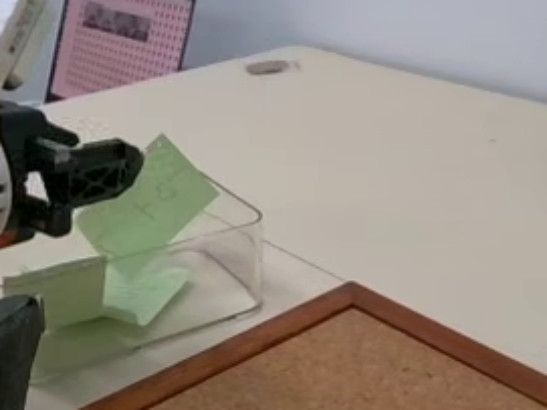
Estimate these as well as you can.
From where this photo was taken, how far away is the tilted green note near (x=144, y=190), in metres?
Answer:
Approximately 0.400m.
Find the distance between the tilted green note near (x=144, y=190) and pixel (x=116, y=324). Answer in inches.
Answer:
Straight line: 3.0in.
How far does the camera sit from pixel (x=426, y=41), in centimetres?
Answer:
Estimated at 86.4cm.
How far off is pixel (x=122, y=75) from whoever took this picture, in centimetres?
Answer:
Approximately 115.8cm.
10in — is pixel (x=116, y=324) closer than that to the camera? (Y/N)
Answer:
N.
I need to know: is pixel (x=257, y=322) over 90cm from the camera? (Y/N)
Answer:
N.
